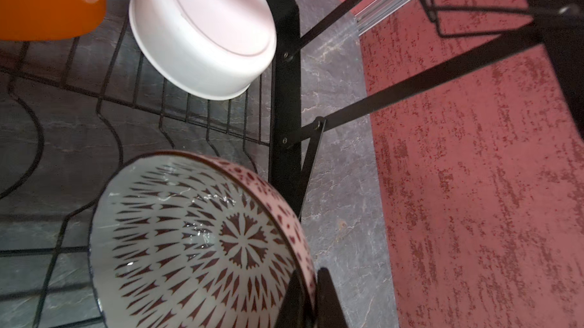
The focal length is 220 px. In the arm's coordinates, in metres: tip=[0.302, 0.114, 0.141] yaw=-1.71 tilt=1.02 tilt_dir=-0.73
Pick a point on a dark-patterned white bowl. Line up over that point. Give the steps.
Dark-patterned white bowl: at (199, 248)
Where the gripper would land: (245, 269)
Offset right in the image ≈ -0.021 m
Offset up in the image ≈ 0.012 m
Image right, in the arm's axes = (cos(yaw), sin(yaw)) = (cos(-1.71), sin(-1.71)) = (-0.139, -0.990)
Image up, in the arm's axes = (-sin(yaw), cos(yaw)) = (0.990, -0.139)
Move = offset right × image right + offset up × image up = -0.021 × (-0.139, -0.990) + 0.012 × (0.990, -0.139) = (0.015, 0.019) m
Goal = tip + move = (0.302, 0.114) + (0.015, 0.019) = (0.317, 0.133) m
Length of the move = √(0.015² + 0.019²) = 0.024 m
Lined up before moving (within 0.02 m)? 0.024 ≥ 0.02, so no
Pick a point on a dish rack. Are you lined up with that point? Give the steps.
Dish rack: at (565, 11)
Where the gripper would land: (245, 269)
Offset right in the image ≈ 0.057 m
Offset up in the image ≈ 0.101 m
Image right, in the arm's axes = (cos(yaw), sin(yaw)) = (cos(-1.71), sin(-1.71)) = (-0.139, -0.990)
Image up, in the arm's axes = (-sin(yaw), cos(yaw)) = (0.990, -0.139)
Move = offset right × image right + offset up × image up = 0.057 × (-0.139, -0.990) + 0.101 × (0.990, -0.139) = (0.092, -0.070) m
Goal = tip + move = (0.302, 0.114) + (0.092, -0.070) = (0.394, 0.044) m
Length of the move = √(0.092² + (-0.070)²) = 0.116 m
Lined up (within 0.02 m)? 0.116 ≥ 0.02, so no
